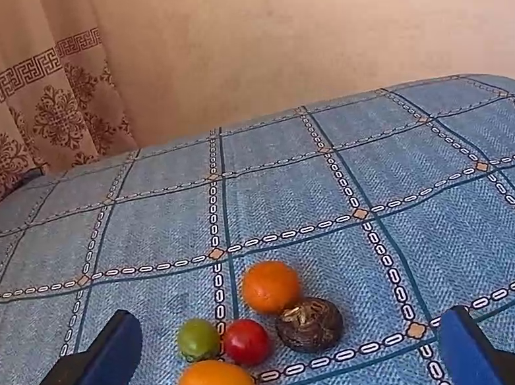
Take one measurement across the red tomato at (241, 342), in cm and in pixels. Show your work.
Real span ~ 2.9 cm
Edges: (223, 342), (270, 342)
Span in the image = 270 - 223 = 47 px
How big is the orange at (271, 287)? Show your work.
Real span ~ 3.9 cm
Edges: (241, 287), (299, 287)
Span in the image = 299 - 241 = 58 px
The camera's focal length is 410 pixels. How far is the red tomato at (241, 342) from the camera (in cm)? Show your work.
Depth = focal length * real span / span in the image = 410 * 2.9 / 47 = 25.3 cm
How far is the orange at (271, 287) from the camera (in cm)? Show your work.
Depth = focal length * real span / span in the image = 410 * 3.9 / 58 = 27.6 cm
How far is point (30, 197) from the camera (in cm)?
50.2
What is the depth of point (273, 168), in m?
0.439
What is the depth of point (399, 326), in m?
0.245
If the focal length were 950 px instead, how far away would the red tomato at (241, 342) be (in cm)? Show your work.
Depth = focal length * real span / span in the image = 950 * 2.9 / 47 = 58.6 cm
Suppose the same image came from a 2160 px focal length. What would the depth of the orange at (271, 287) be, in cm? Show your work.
Depth = focal length * real span / span in the image = 2160 * 3.9 / 58 = 145.2 cm
